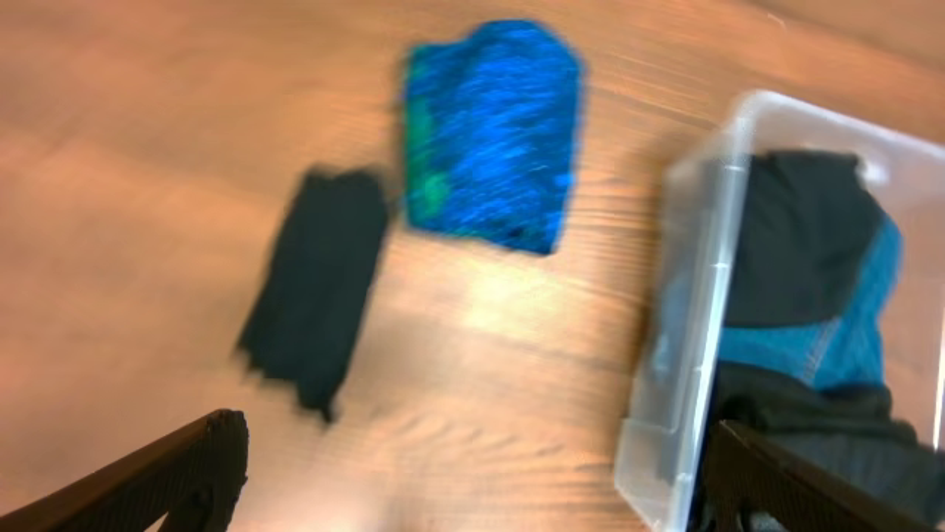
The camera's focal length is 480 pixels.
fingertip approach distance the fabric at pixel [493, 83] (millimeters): 383
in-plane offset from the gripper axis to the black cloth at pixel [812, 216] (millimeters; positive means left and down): (-293, 69)
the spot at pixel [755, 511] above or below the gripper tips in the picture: below
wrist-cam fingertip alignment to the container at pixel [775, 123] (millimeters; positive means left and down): (-260, -3)
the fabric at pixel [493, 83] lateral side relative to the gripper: right
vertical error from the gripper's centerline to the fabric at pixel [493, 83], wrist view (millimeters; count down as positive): -31
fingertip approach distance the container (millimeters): 352
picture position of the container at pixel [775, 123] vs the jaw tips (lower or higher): higher
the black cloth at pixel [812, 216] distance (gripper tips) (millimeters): 438
